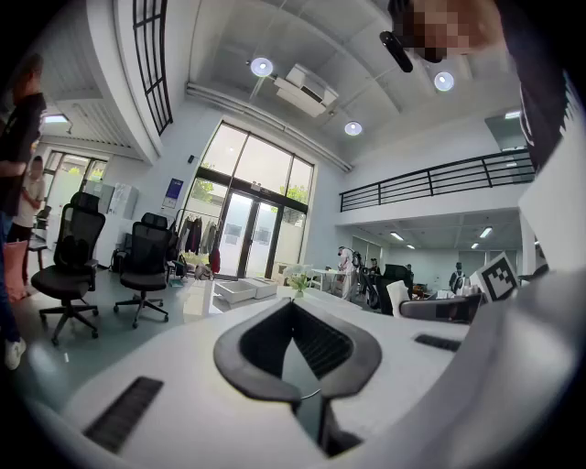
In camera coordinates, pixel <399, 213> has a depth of 3.3 metres.
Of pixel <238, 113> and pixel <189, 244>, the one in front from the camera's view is pixel <189, 244>.
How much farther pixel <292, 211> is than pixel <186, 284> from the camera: 2.2 metres.
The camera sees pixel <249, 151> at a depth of 3.7 metres.
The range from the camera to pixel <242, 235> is 3.6 metres.
